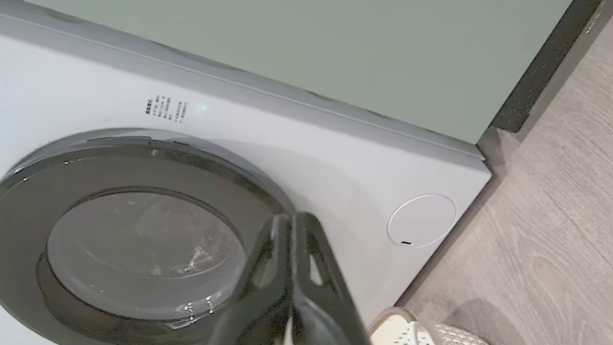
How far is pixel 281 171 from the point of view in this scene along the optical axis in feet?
2.090

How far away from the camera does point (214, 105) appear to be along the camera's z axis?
560 mm

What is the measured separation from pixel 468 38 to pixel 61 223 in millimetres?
624

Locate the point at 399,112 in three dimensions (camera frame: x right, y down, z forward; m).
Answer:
(0.127, -0.081, 0.612)

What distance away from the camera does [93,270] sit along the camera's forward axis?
0.742 metres

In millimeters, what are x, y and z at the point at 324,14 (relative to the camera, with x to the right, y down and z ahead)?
(22, -186, 520)

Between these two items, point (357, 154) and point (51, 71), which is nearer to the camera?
point (51, 71)

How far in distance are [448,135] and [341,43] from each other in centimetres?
21.8

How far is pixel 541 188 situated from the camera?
0.645 m

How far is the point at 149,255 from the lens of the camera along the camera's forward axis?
746 mm

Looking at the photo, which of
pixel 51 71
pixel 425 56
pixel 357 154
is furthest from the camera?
pixel 357 154

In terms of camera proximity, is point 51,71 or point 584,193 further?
point 584,193

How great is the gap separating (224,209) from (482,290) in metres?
0.412

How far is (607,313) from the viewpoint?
0.515 m

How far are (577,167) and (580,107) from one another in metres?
0.087

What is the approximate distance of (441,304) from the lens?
79.3 cm

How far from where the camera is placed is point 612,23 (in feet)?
1.960

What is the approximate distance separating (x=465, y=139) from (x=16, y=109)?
1.967ft

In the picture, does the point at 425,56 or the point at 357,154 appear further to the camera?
the point at 357,154

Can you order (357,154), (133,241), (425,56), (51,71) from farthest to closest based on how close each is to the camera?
(133,241)
(357,154)
(425,56)
(51,71)

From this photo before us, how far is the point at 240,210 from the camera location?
0.625 m

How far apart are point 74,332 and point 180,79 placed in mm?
498

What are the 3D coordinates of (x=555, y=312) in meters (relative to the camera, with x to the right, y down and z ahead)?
(0.313, 0.175, 0.579)
